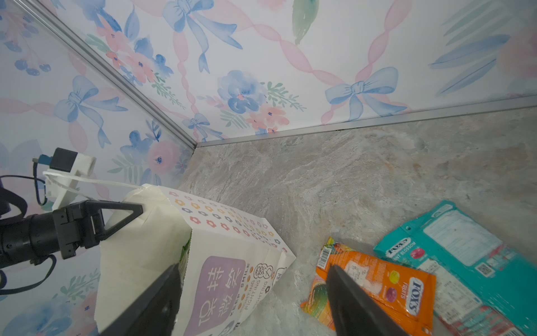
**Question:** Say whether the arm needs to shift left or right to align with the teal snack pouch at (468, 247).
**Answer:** Right.

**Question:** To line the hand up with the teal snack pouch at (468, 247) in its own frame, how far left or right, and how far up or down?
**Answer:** 29.5 cm to the right / 12.2 cm down.

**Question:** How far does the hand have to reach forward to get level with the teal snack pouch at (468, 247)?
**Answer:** About 12.9 cm.

